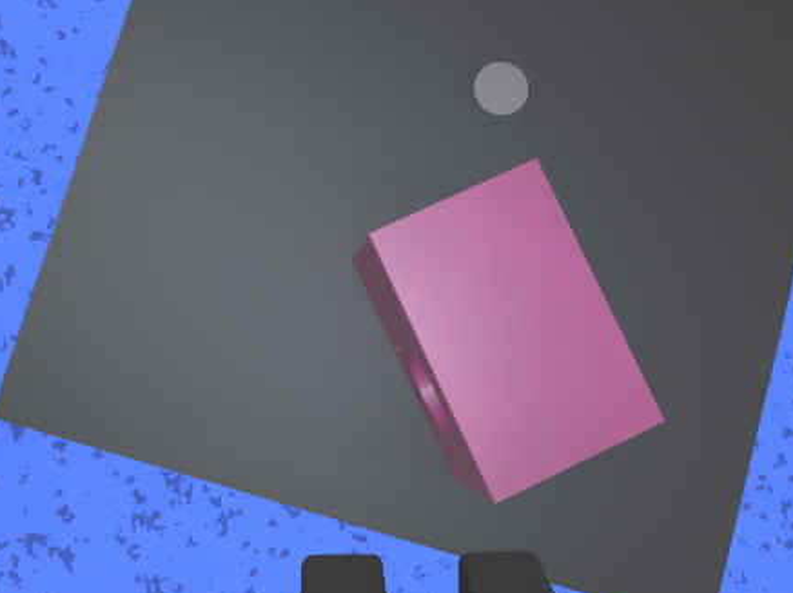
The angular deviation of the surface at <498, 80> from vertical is 90 degrees.
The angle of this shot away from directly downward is 9 degrees.
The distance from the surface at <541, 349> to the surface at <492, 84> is 0.13 metres.
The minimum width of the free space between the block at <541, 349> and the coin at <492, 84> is 0.03 metres.
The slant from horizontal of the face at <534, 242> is 0 degrees.
